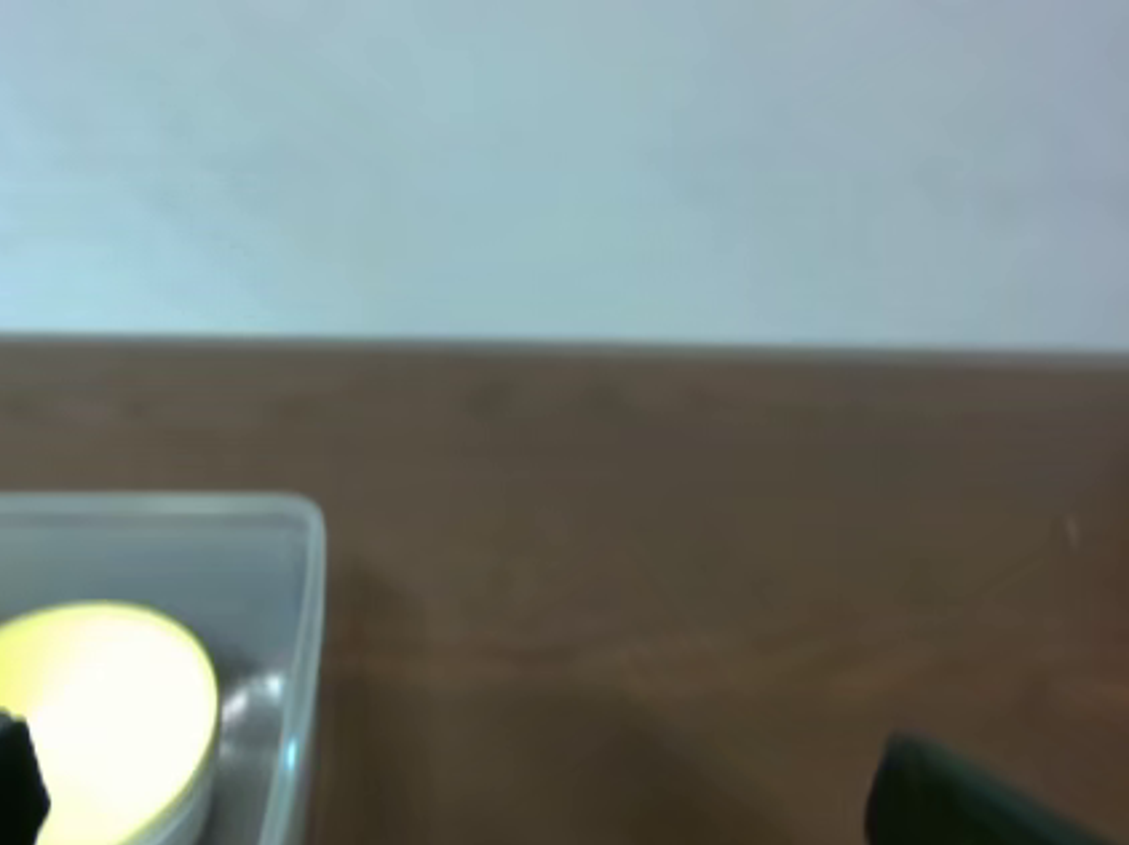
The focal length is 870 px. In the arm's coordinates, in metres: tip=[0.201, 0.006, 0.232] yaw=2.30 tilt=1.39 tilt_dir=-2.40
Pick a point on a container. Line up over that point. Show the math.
Container: at (210, 557)
Where the gripper would land: below the picture
Gap right in the picture ~ -0.111 m
Gap up in the picture ~ 0.232 m
Picture right, in the arm's axes = (cos(yaw), sin(yaw)) = (cos(2.30), sin(2.30)) = (-0.666, 0.746)
Picture up, in the arm's axes = (-sin(yaw), cos(yaw)) = (-0.746, -0.666)
Move = gap right * picture right + gap up * picture up = -0.111 * (-0.666, 0.746) + 0.232 * (-0.746, -0.666) = (-0.099, -0.237) m
Goal = tip + move = (0.201, 0.006) + (-0.099, -0.237) = (0.102, -0.231) m
Length of the move = sqrt((-0.099)**2 + (-0.237)**2) = 0.257 m
Already lined up (within 0.02 m)? 0.257 >= 0.02, so no
